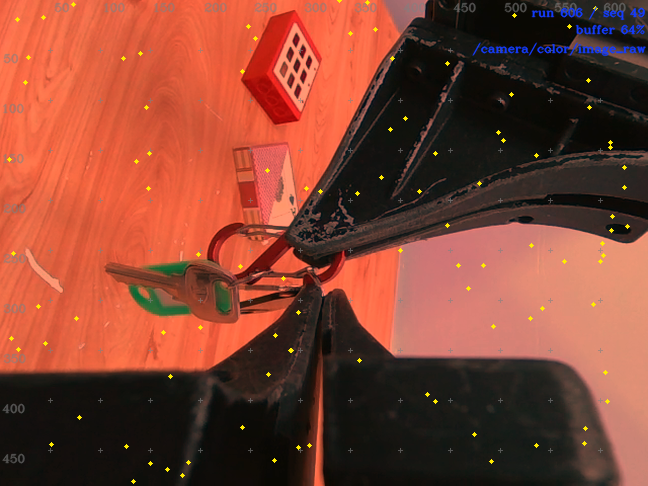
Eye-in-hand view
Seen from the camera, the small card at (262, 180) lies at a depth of 41.9 cm.
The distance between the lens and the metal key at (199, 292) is 15.9 cm.
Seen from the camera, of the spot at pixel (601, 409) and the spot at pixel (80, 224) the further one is the spot at pixel (601, 409).
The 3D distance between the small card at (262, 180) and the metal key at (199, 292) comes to 27.1 cm.
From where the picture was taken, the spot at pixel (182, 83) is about 36.0 cm away.
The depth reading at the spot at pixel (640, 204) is 13.5 cm.
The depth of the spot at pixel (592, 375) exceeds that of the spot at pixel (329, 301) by 50.0 cm.
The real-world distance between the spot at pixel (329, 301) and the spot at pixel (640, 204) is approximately 10.5 cm.
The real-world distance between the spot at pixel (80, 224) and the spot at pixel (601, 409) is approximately 69.3 cm.
